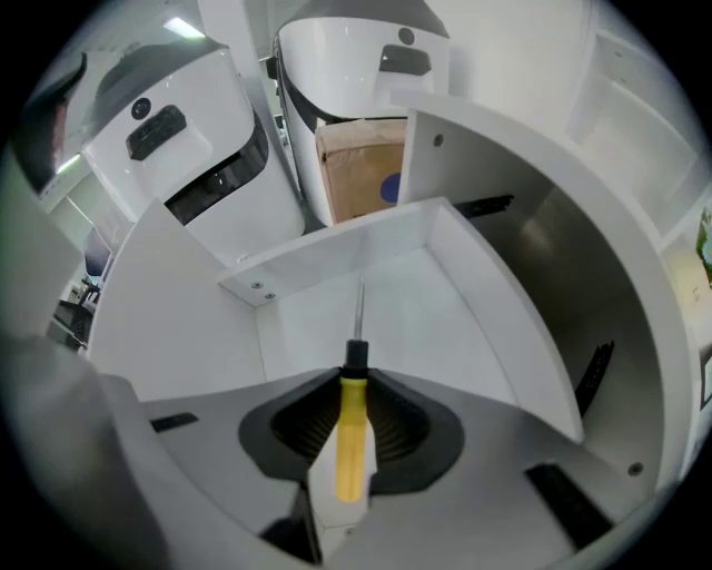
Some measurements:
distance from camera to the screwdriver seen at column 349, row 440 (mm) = 94
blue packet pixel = blue packet not visible
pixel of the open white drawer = column 445, row 324
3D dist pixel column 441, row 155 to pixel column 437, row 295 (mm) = 171
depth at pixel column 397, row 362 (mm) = 183
